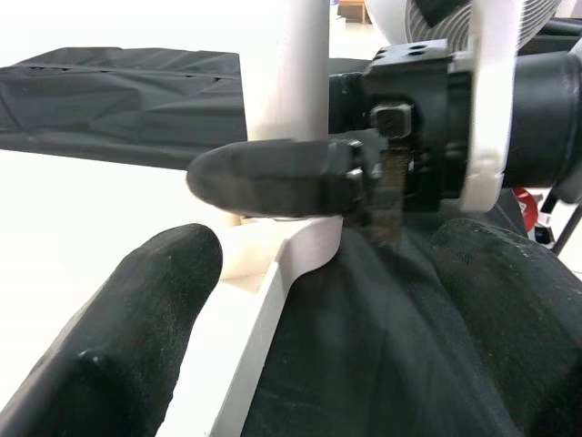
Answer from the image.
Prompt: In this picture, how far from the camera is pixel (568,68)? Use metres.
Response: 0.104m

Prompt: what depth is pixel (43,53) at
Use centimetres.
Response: 51.5cm

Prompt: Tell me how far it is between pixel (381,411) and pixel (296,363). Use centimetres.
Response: 3.6cm

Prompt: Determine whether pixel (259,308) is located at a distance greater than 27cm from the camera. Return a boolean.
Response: False

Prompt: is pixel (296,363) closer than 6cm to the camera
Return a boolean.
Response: False

